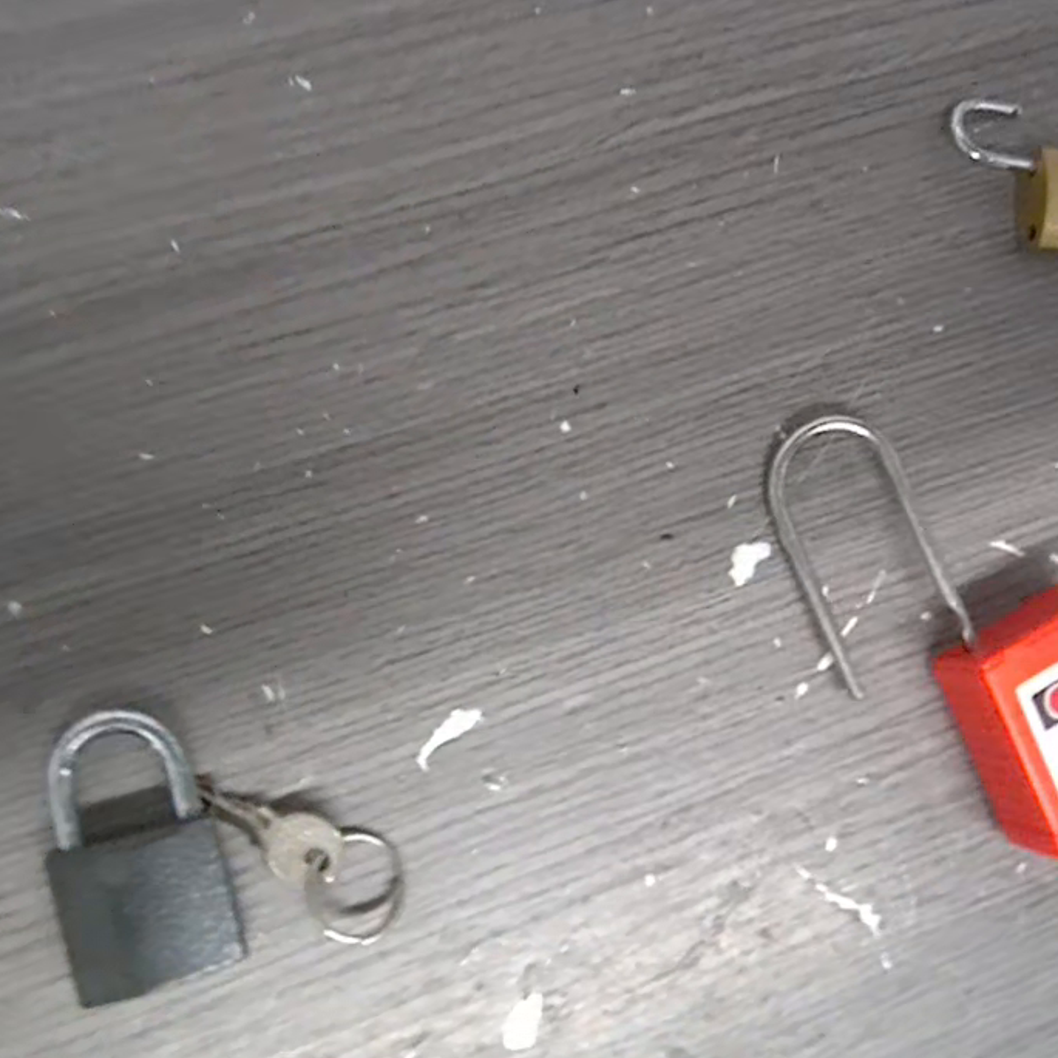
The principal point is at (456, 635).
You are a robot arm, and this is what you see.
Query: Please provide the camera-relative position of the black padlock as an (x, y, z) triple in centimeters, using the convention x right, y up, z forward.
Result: (-6.8, -5.0, 19.5)
